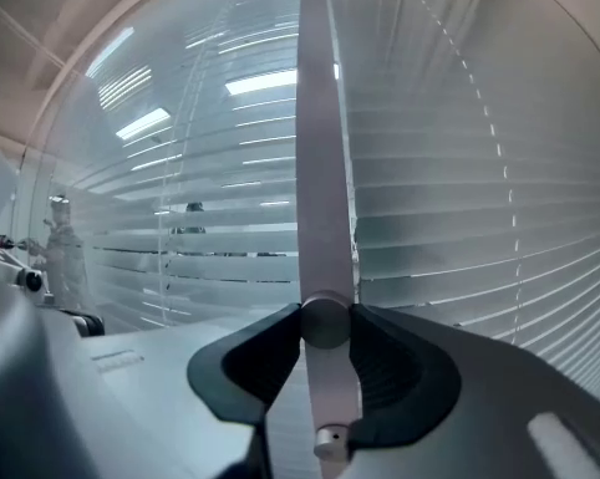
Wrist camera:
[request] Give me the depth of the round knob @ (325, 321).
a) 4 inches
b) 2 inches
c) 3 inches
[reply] a) 4 inches
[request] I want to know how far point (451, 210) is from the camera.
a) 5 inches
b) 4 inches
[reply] a) 5 inches
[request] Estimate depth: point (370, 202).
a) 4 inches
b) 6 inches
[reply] b) 6 inches
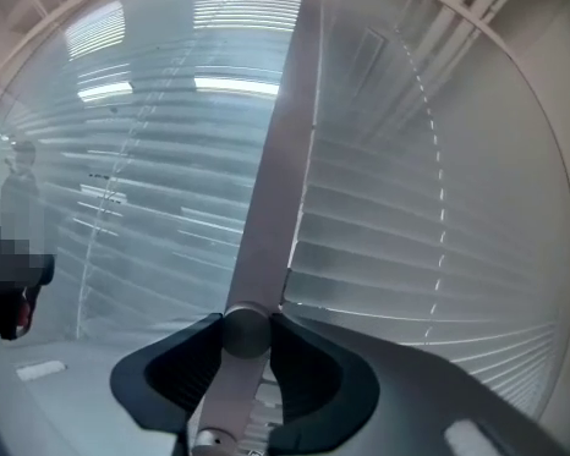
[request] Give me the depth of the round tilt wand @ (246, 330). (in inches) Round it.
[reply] 4 inches.
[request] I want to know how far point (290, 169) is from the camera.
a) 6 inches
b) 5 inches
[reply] b) 5 inches
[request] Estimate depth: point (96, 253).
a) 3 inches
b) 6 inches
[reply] b) 6 inches
